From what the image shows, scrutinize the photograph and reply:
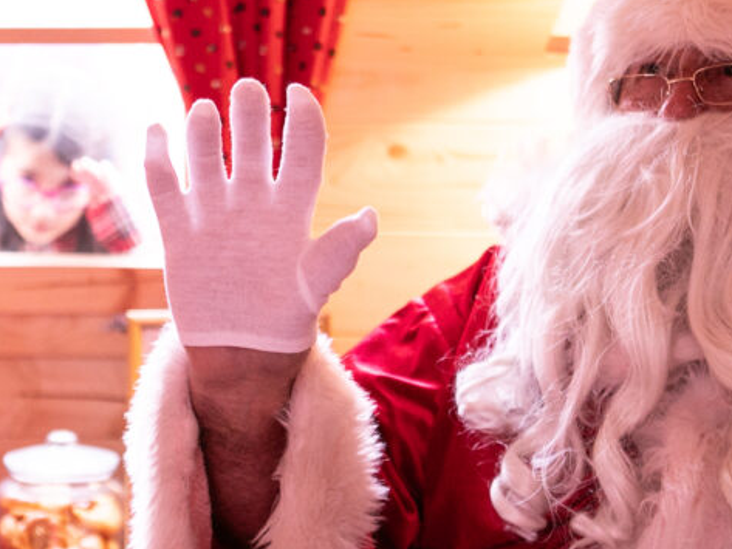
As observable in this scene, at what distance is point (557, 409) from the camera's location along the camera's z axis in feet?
4.61

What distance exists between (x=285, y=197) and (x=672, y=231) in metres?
0.45

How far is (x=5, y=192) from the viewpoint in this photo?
246 centimetres

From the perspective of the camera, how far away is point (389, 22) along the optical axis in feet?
7.69

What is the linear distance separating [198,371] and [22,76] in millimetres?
1345

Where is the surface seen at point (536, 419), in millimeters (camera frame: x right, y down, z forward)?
(180, 154, 1408)

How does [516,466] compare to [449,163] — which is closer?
[516,466]

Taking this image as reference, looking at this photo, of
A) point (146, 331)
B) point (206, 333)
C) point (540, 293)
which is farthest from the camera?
point (146, 331)

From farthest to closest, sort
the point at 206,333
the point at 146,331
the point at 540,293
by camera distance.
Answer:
the point at 146,331, the point at 540,293, the point at 206,333

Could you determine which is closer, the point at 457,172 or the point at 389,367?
the point at 389,367

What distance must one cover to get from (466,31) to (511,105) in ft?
0.51

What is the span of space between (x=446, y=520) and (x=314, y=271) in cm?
42

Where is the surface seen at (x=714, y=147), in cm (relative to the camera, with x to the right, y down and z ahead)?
(37, -14, 142)

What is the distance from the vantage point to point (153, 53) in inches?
96.3

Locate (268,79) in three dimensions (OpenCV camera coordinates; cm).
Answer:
(-17, -34, 225)

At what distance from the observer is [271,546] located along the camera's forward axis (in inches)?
52.2

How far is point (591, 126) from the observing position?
5.15 ft

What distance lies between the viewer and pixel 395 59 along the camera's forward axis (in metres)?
2.35

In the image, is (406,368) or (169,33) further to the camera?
(169,33)

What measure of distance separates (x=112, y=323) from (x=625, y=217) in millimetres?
1229

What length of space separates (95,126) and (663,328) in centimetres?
143

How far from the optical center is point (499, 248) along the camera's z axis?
5.23 ft

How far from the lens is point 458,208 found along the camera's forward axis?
7.86 feet
